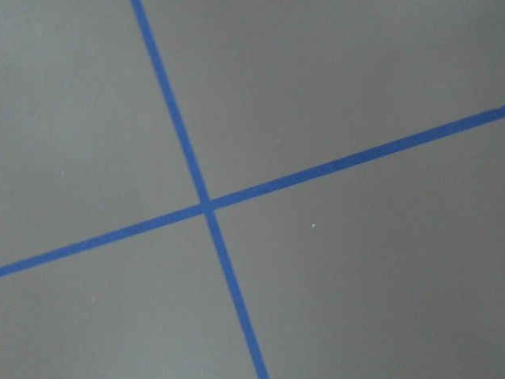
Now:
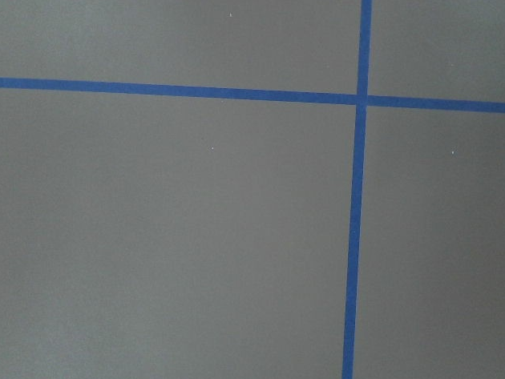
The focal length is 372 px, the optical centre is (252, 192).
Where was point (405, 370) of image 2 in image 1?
out of view
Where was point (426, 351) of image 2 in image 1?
out of view
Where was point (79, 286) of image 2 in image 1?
out of view
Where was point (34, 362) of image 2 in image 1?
out of view
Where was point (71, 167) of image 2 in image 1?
out of view
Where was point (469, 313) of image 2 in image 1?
[410, 352]
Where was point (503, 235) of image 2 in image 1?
[422, 263]
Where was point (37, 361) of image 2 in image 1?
out of view
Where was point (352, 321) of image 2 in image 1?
out of view
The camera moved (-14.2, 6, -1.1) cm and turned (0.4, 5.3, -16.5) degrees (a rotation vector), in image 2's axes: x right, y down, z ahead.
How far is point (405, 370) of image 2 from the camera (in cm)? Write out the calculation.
In image 1: out of view, so can't triangulate
Estimated depth ≈ 35.3 cm
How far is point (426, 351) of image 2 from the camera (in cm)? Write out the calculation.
In image 1: out of view, so can't triangulate
Estimated depth ≈ 35.3 cm
